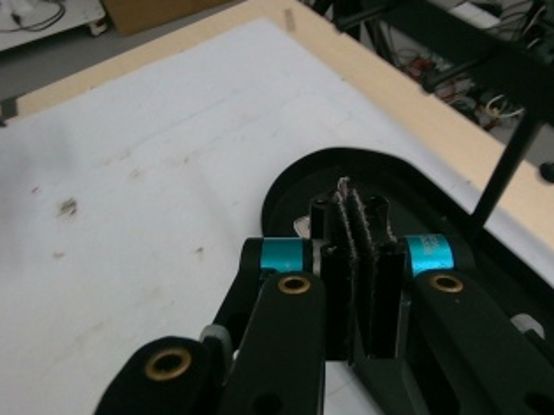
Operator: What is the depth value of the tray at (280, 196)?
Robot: roughly 365 mm
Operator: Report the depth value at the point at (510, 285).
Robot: roughly 288 mm
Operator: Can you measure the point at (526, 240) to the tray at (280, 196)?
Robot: roughly 223 mm
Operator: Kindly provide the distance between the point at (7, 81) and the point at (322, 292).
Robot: roughly 2036 mm
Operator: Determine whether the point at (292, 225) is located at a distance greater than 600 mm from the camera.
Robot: no
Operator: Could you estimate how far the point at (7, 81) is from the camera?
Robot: roughly 1675 mm
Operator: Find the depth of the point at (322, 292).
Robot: roughly 68 mm
